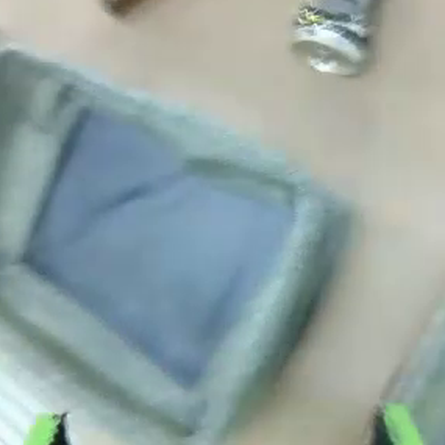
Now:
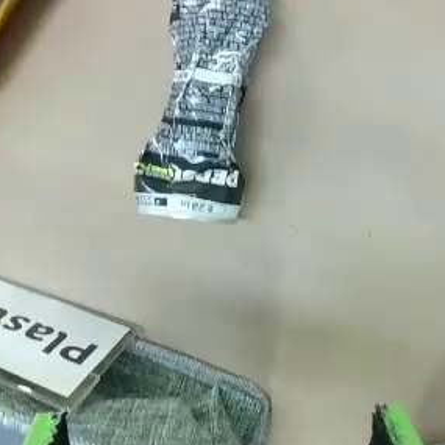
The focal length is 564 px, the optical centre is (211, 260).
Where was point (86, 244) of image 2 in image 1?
[241, 80]
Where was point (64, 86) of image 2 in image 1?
out of view
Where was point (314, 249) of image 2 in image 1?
[406, 105]
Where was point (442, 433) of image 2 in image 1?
out of view
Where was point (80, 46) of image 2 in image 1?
out of view
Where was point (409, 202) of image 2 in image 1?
out of view
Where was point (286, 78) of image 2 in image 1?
out of view
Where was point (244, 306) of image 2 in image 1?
[348, 136]
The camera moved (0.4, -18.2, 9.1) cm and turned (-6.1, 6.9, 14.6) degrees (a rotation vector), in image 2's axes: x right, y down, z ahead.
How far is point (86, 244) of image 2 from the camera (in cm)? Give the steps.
Same point in image 1: (241, 80)
Lens distortion: too large to triangulate
Depth ≈ 34.4 cm
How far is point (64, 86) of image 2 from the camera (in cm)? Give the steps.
Same point in image 1: out of view, so can't triangulate
Depth ≈ 34.0 cm
